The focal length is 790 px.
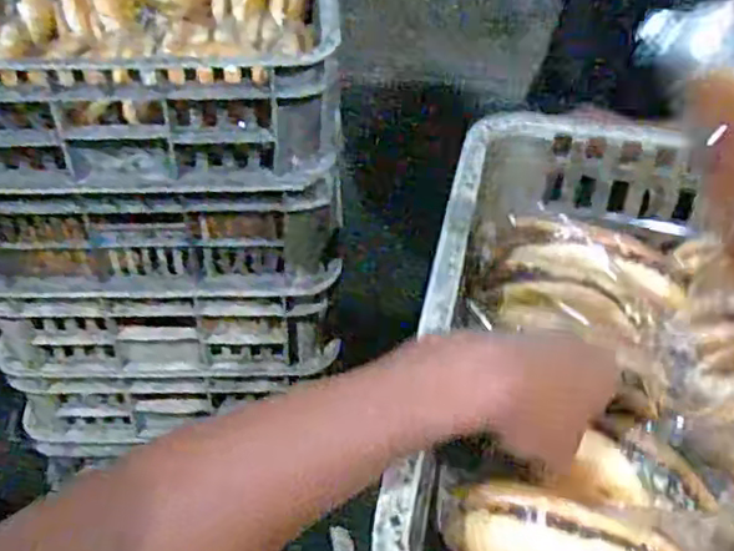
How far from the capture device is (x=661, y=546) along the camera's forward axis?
0.417 metres

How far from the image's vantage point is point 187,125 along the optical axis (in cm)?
73.5

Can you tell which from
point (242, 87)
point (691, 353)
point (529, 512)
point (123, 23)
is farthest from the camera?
point (123, 23)

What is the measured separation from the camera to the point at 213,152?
760mm

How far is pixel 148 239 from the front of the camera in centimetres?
83.6

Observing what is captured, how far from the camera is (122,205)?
0.799 m

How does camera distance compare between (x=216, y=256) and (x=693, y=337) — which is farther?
(x=216, y=256)

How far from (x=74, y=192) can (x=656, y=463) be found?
1.906 ft

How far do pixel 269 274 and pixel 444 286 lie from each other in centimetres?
40.4

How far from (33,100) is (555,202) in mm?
470

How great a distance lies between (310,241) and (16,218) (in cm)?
30.6

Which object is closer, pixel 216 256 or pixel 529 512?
pixel 529 512

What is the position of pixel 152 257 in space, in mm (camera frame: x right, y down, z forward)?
(-235, -20, 848)

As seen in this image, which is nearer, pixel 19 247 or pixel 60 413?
pixel 19 247

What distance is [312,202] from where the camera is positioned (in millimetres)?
800

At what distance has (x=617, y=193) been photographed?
24.66 inches

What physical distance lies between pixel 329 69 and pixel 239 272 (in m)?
0.250

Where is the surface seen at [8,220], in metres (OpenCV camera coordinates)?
(-0.373, -0.058, 0.797)

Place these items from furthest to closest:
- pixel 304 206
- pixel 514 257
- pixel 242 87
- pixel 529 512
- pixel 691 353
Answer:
pixel 304 206
pixel 242 87
pixel 514 257
pixel 691 353
pixel 529 512

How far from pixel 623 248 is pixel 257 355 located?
1.623ft

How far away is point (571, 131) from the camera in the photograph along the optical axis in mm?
613

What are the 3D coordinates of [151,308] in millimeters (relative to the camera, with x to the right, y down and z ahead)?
(-247, 37, 889)

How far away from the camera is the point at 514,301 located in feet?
1.867
